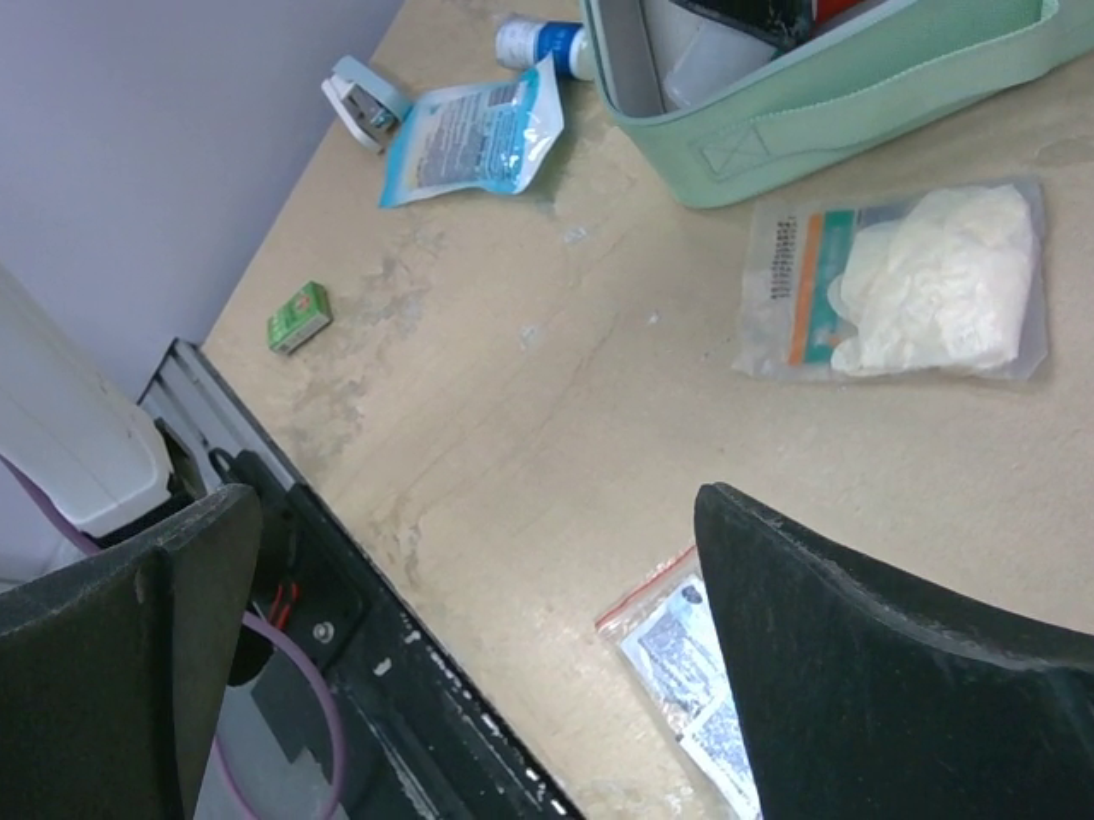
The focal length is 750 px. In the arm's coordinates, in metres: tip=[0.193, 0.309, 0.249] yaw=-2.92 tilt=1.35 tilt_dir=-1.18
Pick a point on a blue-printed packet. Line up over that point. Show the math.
Blue-printed packet: at (477, 135)
Where the gripper would land: (808, 623)
Gap right in the image ≈ -0.158 m
Gap up in the image ≈ 0.342 m
Image right, in the arm's axes = (cos(yaw), sin(yaw)) = (cos(-2.92), sin(-2.92)) = (-0.976, -0.220)
Image up, in the arm's axes = (-sin(yaw), cos(yaw)) = (0.220, -0.976)
Move = gap right × image right + gap up × image up = -0.158 × (-0.976, -0.220) + 0.342 × (0.220, -0.976) = (0.229, -0.299) m
Goal = tip + move = (0.193, 0.309) + (0.229, -0.299) = (0.422, 0.010) m
Length of the move = √(0.229² + (-0.299)²) = 0.377 m
Lined up before the move (within 0.02 m)? 0.377 ≥ 0.02, so no
